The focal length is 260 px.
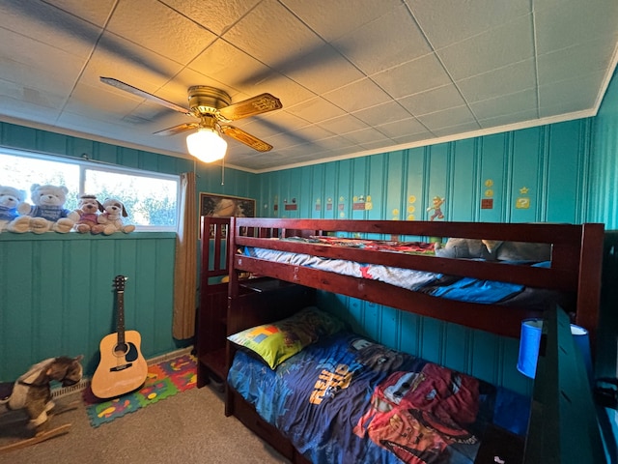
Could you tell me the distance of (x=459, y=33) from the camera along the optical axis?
3.63ft

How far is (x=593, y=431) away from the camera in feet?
1.25

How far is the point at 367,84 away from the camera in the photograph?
1.53 meters

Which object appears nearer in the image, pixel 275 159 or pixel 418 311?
pixel 418 311

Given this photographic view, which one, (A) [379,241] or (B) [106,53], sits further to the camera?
(A) [379,241]

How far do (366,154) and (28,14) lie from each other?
2.52m

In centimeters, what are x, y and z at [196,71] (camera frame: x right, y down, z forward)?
(-62, -88, 143)

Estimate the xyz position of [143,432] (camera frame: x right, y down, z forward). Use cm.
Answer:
(-126, 152, 198)

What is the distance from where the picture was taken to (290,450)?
1.80m

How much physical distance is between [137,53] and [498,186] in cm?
256

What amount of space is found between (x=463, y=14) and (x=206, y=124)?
55.4 inches

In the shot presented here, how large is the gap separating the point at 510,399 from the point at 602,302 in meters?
1.07

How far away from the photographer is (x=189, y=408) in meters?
2.28

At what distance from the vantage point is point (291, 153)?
9.93 feet

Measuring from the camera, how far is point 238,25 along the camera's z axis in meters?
1.10

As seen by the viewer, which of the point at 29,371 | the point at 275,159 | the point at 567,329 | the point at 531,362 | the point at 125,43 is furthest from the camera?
the point at 275,159

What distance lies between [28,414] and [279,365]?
6.12 feet

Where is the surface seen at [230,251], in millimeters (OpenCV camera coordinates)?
(-694, 174, 2295)

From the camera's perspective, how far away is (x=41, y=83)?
1616mm

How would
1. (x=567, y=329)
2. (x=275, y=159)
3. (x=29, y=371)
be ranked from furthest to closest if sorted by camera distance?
(x=275, y=159), (x=29, y=371), (x=567, y=329)

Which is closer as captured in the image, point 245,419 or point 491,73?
point 491,73

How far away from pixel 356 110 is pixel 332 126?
1.10 ft

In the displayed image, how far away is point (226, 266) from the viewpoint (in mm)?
3227
